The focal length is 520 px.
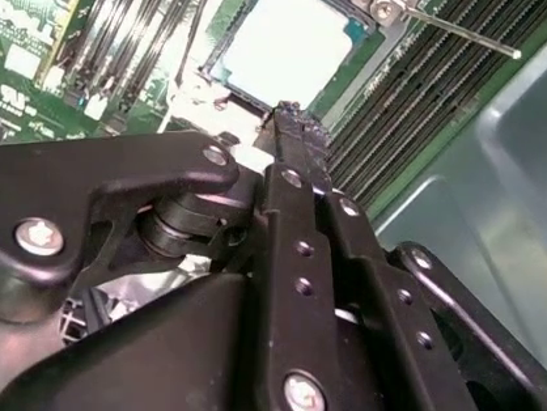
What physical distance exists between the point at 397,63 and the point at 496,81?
0.149ft

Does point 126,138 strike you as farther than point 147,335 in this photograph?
Yes

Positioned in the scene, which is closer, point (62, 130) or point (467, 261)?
point (467, 261)

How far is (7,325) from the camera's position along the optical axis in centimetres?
6.8

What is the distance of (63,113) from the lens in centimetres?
23.6

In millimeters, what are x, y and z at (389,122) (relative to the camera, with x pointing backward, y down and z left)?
(-237, -38, -52)

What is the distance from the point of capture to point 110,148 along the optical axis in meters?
0.096

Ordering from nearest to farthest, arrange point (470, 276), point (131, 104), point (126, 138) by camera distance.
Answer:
point (126, 138), point (470, 276), point (131, 104)

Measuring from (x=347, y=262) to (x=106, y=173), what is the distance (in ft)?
0.165

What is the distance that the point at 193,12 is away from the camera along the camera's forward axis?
8.19 inches

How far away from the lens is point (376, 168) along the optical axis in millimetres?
252

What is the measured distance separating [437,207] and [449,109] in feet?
0.145

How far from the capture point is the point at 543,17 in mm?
210

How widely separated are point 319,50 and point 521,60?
8.7 cm

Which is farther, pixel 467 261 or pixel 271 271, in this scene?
pixel 467 261

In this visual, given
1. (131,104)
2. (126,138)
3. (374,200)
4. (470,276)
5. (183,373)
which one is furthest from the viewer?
(374,200)

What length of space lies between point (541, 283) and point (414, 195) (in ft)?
0.294

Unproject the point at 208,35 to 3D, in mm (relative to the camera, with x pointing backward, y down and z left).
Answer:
(-213, -71, 27)

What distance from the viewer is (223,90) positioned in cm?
22.6

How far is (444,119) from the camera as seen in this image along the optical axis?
23.6 centimetres

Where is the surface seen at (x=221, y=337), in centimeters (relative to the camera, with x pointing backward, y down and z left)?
(-7.5, 1.9, 0.7)

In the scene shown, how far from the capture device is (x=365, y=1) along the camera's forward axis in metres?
0.206

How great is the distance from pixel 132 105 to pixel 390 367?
7.21 inches
